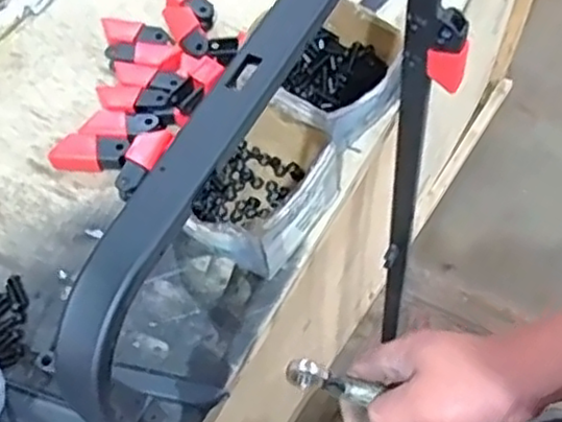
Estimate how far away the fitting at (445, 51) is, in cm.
69.9
